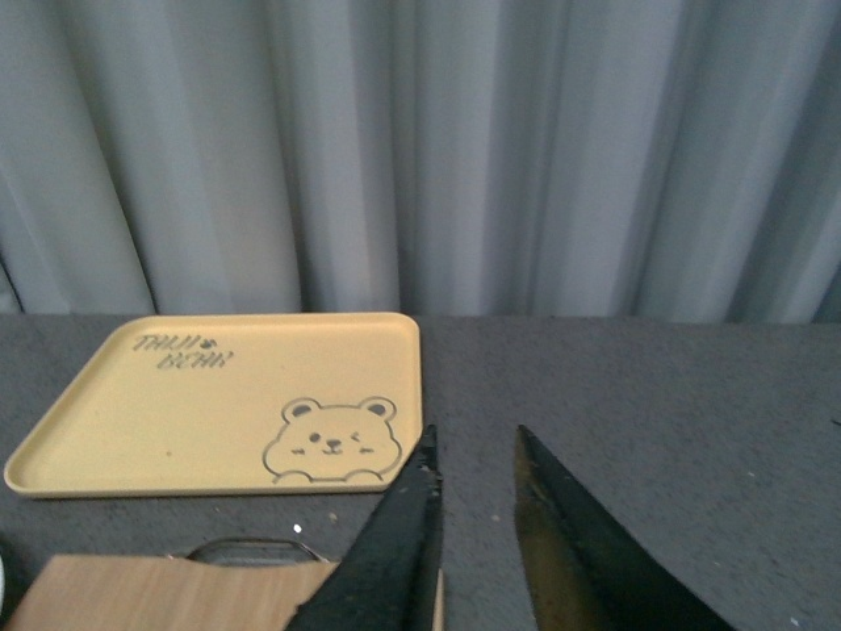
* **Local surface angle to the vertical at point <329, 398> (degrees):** 89
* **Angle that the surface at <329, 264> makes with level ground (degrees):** 88
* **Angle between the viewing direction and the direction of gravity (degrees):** 59
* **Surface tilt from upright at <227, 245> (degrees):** 4
